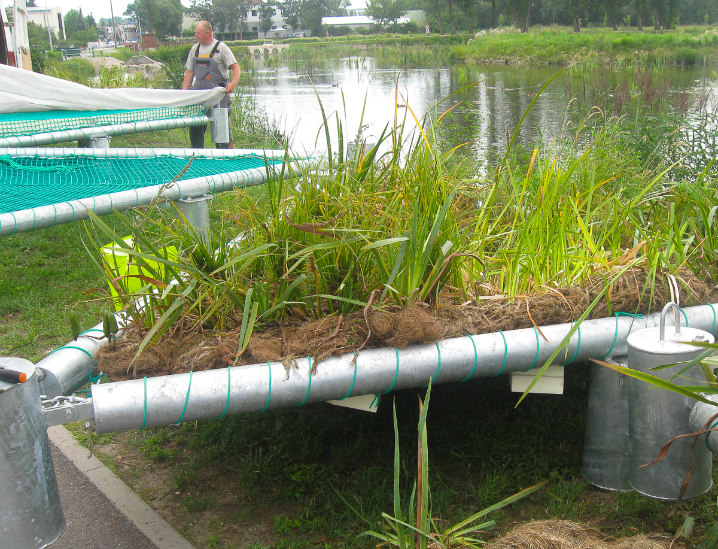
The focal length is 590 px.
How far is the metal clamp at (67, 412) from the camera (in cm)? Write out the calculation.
Edge pixels: (42, 411), (92, 402)
True span ≈ 16.0 cm
Span in the image = √((92 - 42)² + (411 - 402)²) = 51 px
Distance from the camera = focal length · true span / span in the image = 590 · 16.0 / 51 = 185.1 cm
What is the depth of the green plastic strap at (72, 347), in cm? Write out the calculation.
Edge pixels: (50, 352), (94, 357)
True span ≈ 16.7 cm
Span in the image = √((94 - 50)² + (357 - 352)²) = 44 px
Distance from the camera = focal length · true span / span in the image = 590 · 16.7 / 44 = 223.9 cm
